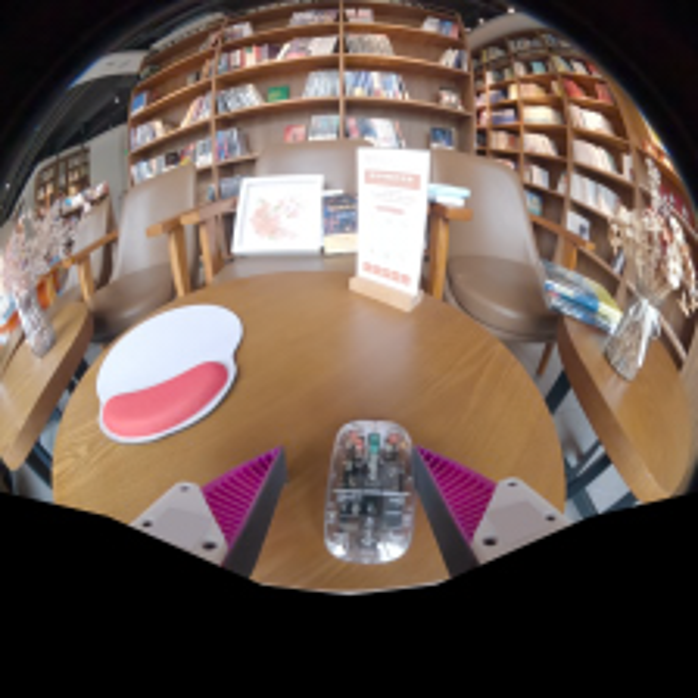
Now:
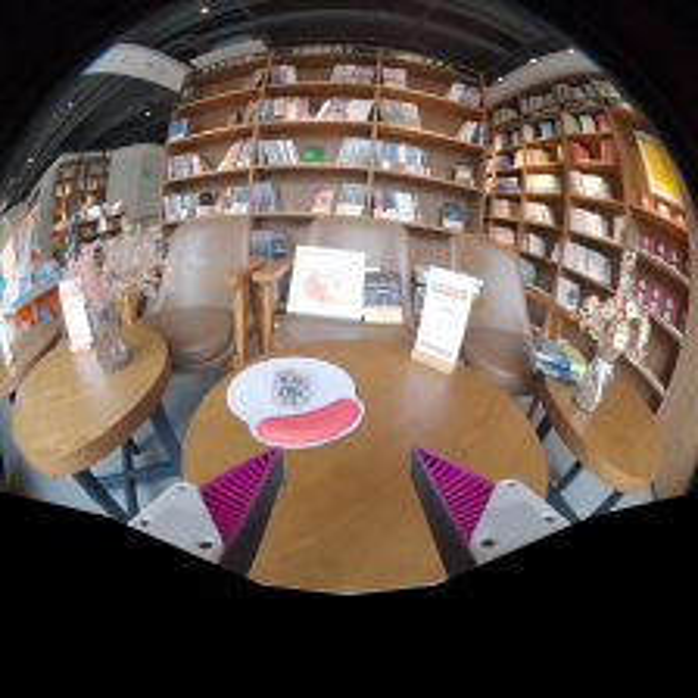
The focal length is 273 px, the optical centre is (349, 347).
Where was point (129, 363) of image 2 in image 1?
[53, 345]
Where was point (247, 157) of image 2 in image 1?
[207, 109]
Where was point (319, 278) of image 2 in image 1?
[269, 211]
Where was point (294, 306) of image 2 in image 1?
[241, 246]
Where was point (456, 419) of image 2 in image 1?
[400, 395]
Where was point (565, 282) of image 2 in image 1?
[574, 216]
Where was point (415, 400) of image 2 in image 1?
[333, 359]
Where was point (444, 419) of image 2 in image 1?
[375, 395]
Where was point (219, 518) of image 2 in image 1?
on the gripper
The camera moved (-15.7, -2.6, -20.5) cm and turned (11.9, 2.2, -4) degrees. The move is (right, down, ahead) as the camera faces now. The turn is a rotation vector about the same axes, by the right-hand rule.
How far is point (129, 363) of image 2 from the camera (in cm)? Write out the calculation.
Match in image 1: (53, 345)
Lens distortion: too large to triangulate
Estimated depth ~ 48.2 cm
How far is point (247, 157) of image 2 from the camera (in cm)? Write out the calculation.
Match in image 1: (207, 109)
Lens distortion: too large to triangulate
Estimated depth ~ 158.8 cm
